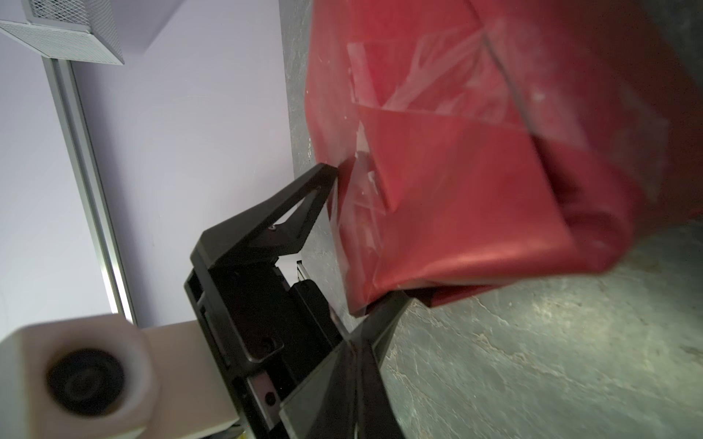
Is the distance from the camera to the point at (124, 338) smaller than the distance from the camera to the point at (597, 283)? Answer yes or no. Answer: yes
which one closer to camera, the point at (163, 85) or the point at (446, 333)? Answer: point at (446, 333)
Would the point at (570, 408) be more than 6 cm from the camera in this shot? Answer yes or no. Answer: yes
Has the point at (402, 148) got more than 5 cm of space between it and the camera? Answer yes or no. Answer: yes
Compute the norm of the vector from the point at (163, 85) to the point at (570, 408). Give it in cm. Leave out the unit. Answer: 70.3
From the camera, how far is the point at (97, 322), in cm? Leave out the unit. Answer: 7.6
